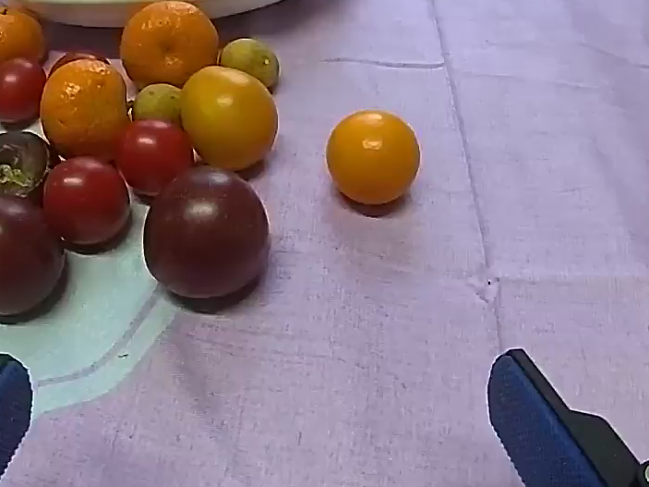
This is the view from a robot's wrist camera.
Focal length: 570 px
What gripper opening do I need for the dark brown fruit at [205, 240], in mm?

The dark brown fruit at [205, 240]: about 38 millimeters.

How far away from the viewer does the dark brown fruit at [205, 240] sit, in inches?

6.5 inches, roughly.

